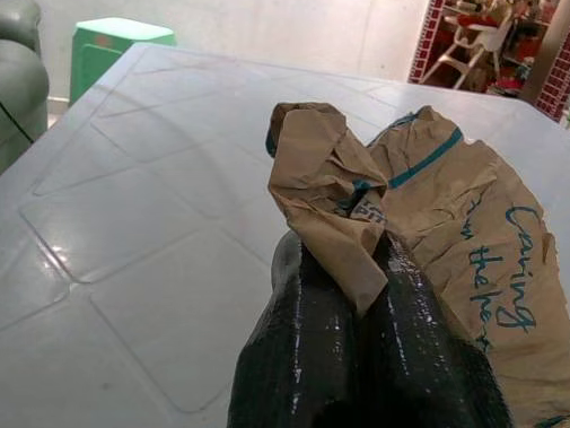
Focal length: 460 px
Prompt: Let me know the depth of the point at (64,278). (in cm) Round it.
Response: It's roughly 28 cm from the lens.

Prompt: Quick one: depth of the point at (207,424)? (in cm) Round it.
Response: Roughly 21 cm.

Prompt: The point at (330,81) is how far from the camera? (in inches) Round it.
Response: It's 32 in away.

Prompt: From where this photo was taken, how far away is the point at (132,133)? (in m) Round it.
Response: Around 0.48 m.

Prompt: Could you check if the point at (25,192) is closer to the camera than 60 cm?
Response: Yes.

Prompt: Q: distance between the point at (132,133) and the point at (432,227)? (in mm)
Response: Looks like 424 mm.

